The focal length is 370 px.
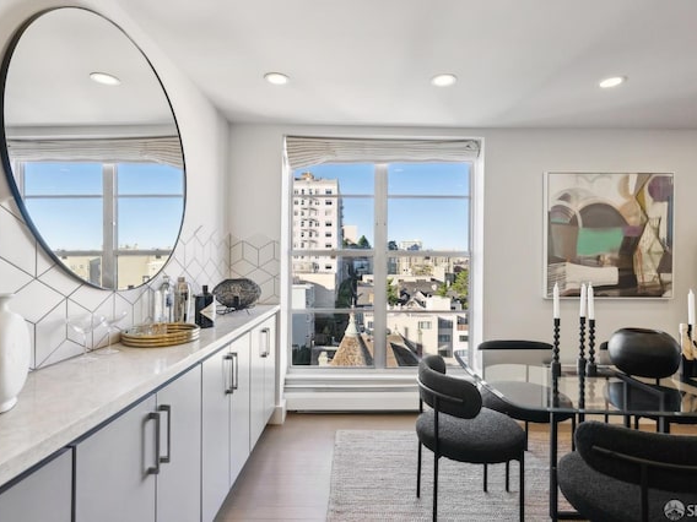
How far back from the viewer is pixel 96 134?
1.53 m

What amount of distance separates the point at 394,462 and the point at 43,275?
2169 mm

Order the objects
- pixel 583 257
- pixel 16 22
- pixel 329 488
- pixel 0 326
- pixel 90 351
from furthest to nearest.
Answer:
pixel 583 257 → pixel 329 488 → pixel 90 351 → pixel 16 22 → pixel 0 326

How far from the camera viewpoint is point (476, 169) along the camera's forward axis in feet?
11.1

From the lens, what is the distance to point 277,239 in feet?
10.3

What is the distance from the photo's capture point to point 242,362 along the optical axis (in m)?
2.05

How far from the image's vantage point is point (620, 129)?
10.3ft

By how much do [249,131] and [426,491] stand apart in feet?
9.52

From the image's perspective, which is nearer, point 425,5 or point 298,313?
point 425,5

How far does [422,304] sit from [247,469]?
1.94 meters

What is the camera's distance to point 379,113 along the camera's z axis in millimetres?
2859

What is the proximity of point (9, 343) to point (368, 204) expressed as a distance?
2838 millimetres

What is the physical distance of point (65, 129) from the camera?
54.7 inches

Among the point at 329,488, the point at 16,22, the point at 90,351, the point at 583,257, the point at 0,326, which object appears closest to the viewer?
the point at 0,326

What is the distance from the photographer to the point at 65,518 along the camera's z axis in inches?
34.0

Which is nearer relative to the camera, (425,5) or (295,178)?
(425,5)

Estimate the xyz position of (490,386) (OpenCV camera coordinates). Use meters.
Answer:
(0.66, 0.59, 1.74)

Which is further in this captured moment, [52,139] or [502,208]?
[502,208]

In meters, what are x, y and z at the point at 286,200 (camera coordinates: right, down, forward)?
(-0.55, -0.54, 3.33)

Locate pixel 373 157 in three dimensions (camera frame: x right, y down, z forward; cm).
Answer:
(22, -91, 328)

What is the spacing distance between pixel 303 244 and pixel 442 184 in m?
1.39

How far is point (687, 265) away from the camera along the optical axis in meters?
3.10

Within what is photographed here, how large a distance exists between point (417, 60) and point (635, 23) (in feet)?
3.39
